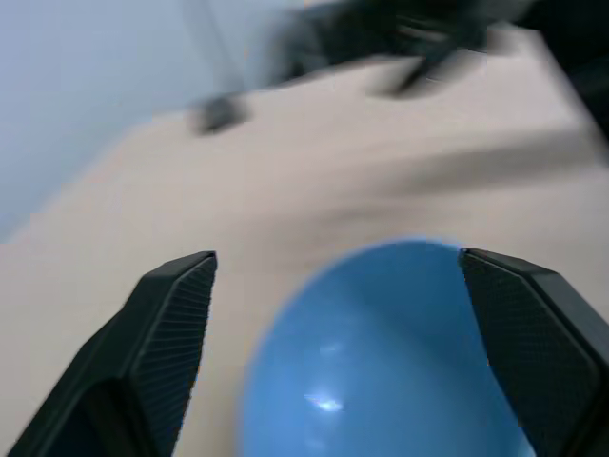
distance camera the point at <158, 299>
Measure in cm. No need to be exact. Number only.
7

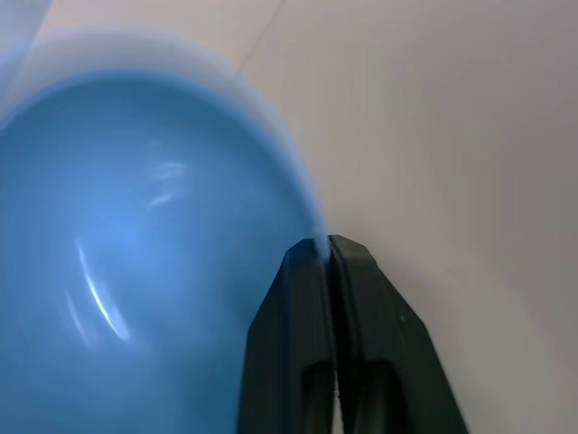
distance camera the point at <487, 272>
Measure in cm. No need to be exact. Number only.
12

